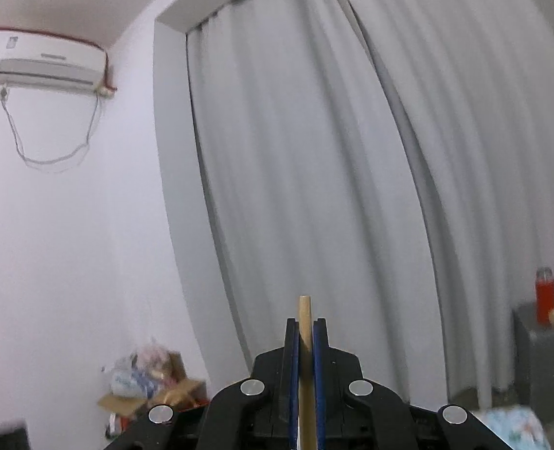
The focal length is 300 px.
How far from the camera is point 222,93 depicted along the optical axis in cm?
149.9

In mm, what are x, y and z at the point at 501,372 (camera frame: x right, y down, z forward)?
(858, 545, 800)

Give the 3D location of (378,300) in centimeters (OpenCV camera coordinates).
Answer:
(39.5, 29.0, 109.3)

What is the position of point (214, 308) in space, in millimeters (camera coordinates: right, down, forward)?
(-312, 401, 1401)

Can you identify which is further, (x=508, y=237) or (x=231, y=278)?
(x=231, y=278)

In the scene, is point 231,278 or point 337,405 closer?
point 337,405

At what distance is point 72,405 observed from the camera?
1.127 metres

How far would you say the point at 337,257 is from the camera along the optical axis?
1.163m

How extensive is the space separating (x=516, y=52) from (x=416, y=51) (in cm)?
44.3

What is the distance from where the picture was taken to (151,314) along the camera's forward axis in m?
1.442

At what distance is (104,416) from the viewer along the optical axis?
1.242 meters

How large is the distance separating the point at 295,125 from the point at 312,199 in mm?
343

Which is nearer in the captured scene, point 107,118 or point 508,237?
point 508,237

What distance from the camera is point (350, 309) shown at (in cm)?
113.9

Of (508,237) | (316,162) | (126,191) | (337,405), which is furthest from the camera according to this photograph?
(126,191)

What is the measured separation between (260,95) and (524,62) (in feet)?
3.964

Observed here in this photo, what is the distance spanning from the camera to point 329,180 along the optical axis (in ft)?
3.874

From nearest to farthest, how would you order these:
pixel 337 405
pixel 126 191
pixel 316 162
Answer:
pixel 337 405 < pixel 316 162 < pixel 126 191

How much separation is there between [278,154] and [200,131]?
0.567 metres

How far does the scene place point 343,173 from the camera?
3.770 feet

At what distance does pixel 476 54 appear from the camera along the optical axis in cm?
84.6

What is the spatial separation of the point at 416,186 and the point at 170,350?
137.0 centimetres

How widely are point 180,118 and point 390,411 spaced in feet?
5.578
